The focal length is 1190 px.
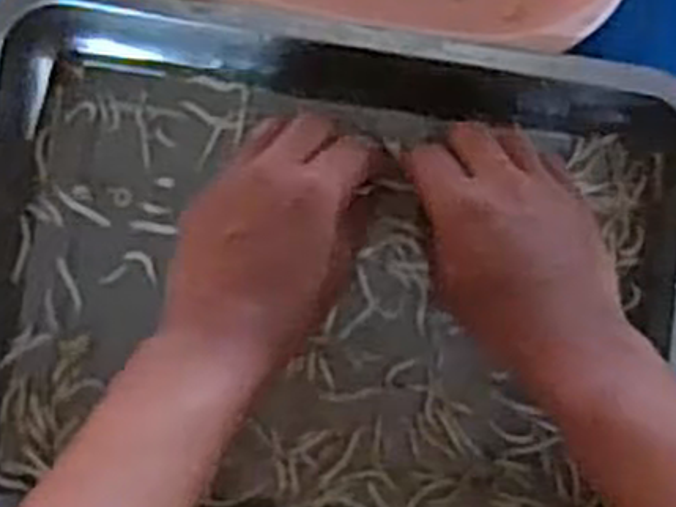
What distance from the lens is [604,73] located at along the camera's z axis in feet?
1.847

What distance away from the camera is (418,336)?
1.918 feet

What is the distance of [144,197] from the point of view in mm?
591

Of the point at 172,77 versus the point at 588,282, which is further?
the point at 172,77

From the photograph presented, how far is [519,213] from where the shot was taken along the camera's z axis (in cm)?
50.4

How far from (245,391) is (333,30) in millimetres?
182

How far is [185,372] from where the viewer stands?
49.7cm

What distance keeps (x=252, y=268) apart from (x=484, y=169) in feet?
0.362

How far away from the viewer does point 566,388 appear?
48.6 centimetres

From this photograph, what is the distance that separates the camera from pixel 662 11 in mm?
618

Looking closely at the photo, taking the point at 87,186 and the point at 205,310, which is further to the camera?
the point at 87,186

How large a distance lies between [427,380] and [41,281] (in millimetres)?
190

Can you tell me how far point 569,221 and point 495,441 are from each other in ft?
0.414

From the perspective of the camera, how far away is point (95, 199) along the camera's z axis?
0.591 m

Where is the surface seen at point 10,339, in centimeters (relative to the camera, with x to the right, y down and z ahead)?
(-15.1, 4.0, 57.8)

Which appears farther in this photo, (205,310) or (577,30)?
(577,30)

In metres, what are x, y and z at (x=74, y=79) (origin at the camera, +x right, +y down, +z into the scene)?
(-0.126, -0.084, 0.596)

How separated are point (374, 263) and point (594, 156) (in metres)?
0.124

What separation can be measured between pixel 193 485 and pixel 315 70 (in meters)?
0.219

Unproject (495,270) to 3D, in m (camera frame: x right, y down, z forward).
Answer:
(0.067, 0.007, 0.505)

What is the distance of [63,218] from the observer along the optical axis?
1.936 feet
